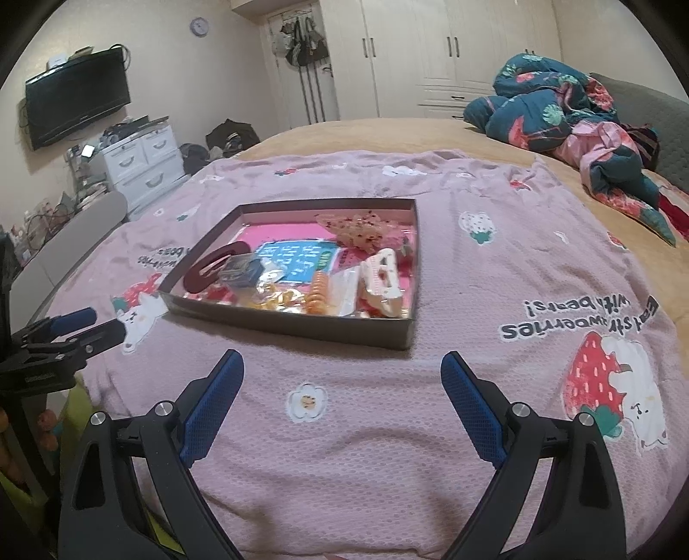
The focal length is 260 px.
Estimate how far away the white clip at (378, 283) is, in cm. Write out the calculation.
Actual span ≈ 3.3 cm
Opposite edges: (363, 284), (398, 282)
Span in pixels = √((398 - 363)² + (284 - 282)²) = 35 px
Depth = focal length × actual span / span in pixels = 260 × 3.3 / 35 = 24.5 cm
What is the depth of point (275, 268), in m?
0.32
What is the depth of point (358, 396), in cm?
18.9
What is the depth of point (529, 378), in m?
0.16
